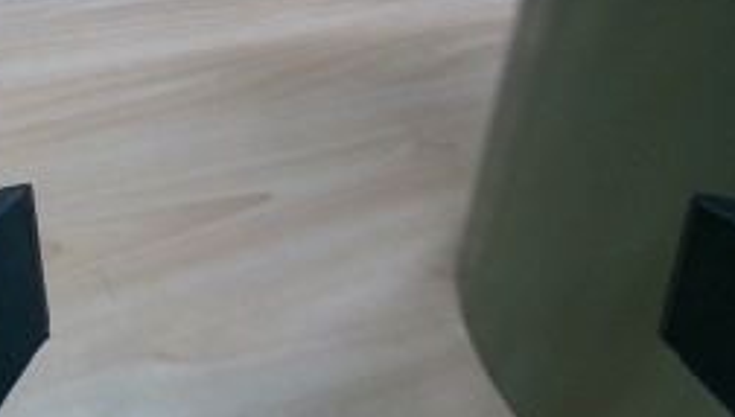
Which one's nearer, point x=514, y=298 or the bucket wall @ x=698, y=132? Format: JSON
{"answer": "bucket wall @ x=698, y=132"}

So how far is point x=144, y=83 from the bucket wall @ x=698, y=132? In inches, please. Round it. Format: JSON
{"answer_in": 9}

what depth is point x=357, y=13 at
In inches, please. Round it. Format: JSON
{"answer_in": 13}

